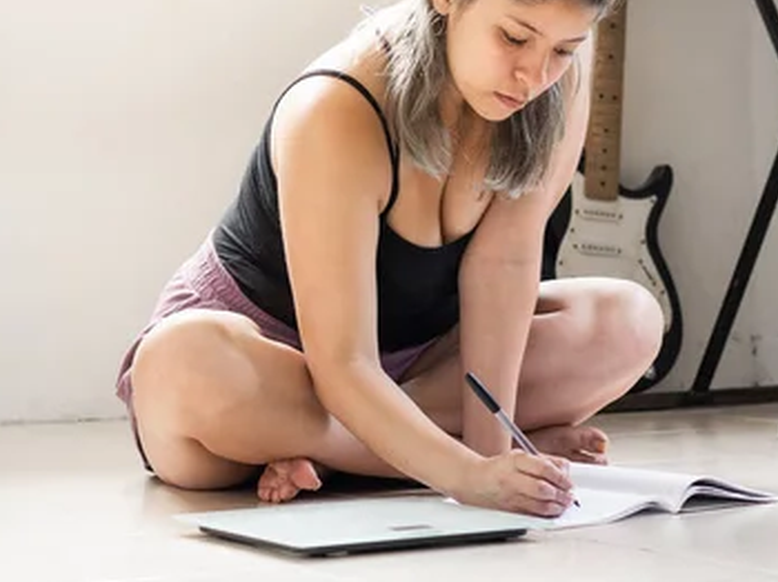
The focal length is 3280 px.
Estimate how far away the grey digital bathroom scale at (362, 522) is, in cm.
351.9
